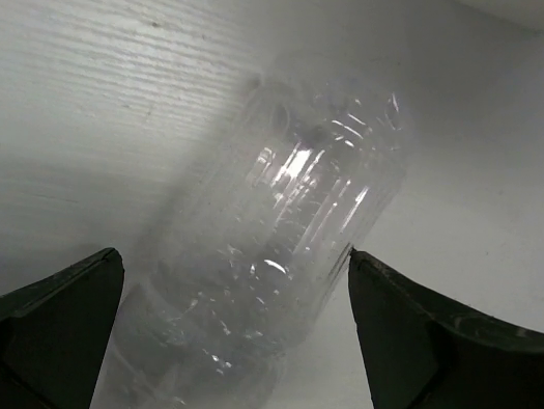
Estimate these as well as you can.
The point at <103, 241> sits 15.9 cm from the camera.
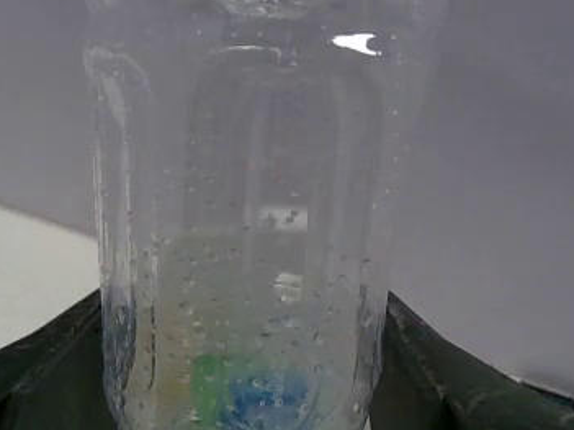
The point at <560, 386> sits 91.8 cm from the camera.
